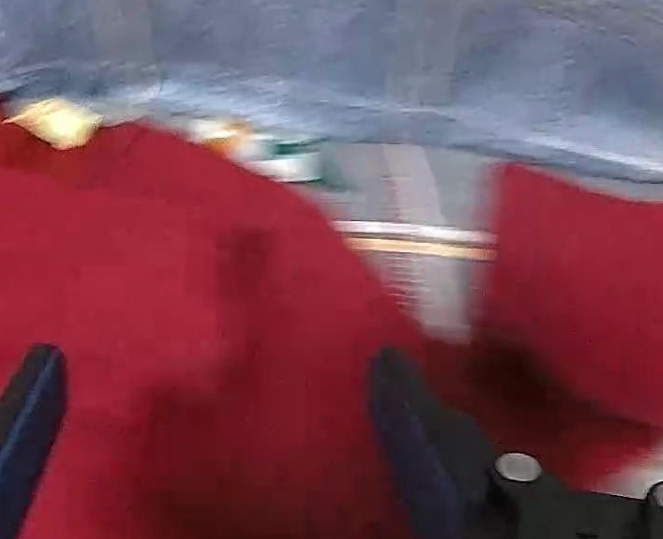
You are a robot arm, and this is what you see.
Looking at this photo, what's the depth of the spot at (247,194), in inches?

That's 9.9 inches.

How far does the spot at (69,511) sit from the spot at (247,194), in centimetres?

Close to 15.2 centimetres.

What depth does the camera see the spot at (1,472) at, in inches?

I'd say 2.8 inches.

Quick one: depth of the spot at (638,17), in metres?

It's 0.266 metres away.

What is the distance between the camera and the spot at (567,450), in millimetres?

About 210 millimetres.

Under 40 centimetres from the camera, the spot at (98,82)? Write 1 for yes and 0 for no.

1

